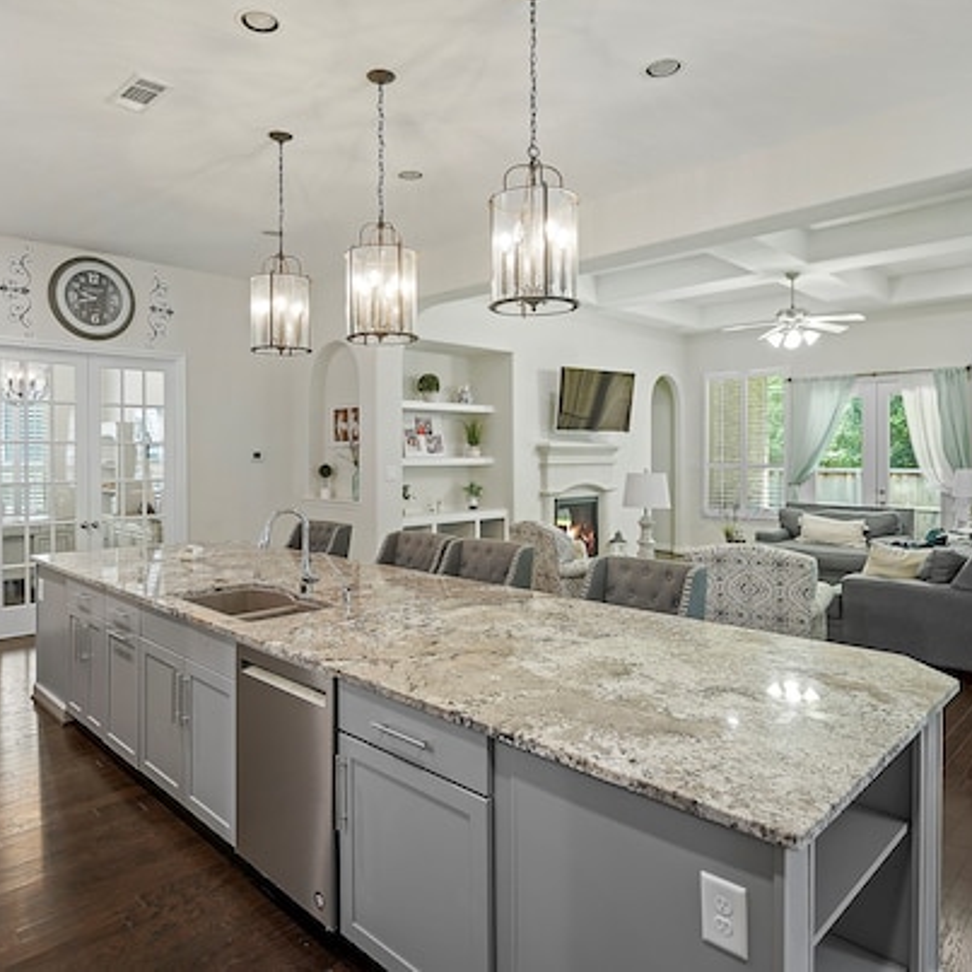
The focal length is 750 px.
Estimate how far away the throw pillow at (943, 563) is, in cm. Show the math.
Edges: (952, 547), (934, 584)
Real span ≈ 24.3 cm
Span in pixels = sqrt((952 - 934)^2 + (584 - 547)^2) = 41 px
Distance from the camera = focal length * real span / span in pixels = 750 * 24.3 / 41 = 444.5 cm
